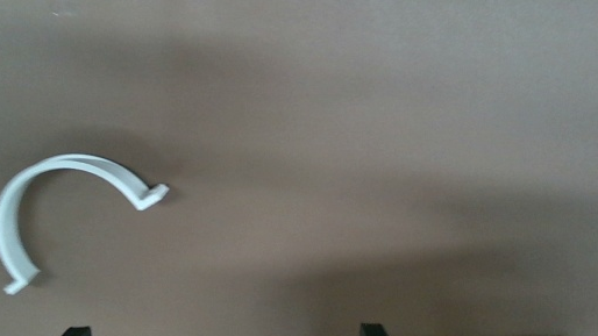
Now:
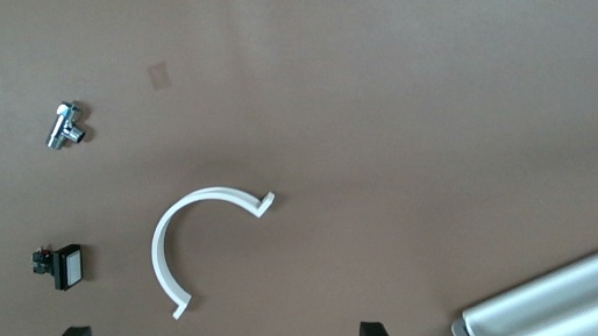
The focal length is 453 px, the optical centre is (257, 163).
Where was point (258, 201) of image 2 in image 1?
[145, 191]
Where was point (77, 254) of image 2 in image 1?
out of view
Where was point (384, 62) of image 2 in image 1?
[345, 75]
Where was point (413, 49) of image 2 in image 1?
[383, 72]
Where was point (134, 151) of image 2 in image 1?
[5, 80]
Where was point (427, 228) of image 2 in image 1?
[328, 275]
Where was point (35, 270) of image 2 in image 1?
out of view
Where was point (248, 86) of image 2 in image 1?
[173, 47]
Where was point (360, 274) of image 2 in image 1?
[239, 302]
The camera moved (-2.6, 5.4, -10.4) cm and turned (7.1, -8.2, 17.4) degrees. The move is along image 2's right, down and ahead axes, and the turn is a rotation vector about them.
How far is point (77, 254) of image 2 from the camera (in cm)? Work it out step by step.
Match in image 1: out of view, so can't triangulate
Depth ≈ 56.7 cm
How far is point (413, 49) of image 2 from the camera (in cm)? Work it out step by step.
Match in image 1: (383, 72)
Lens distortion: small
Without the rotation = (383, 72) rotated by (-7.1, 8.2, -17.4) degrees = (425, 82)
Disparity in y = 82 − 49 = 33 px
Pixels from centre = 82 − 163 = -81 px
Depth = (focal length × move down − pixels from centre × move ahead) ÷ disparity = (453 × 5.4 − (-81) × (-10.4)) ÷ 33 = (2446.2 − 842.4) ÷ 33 = 1603.8 ÷ 33 = 48.6 cm
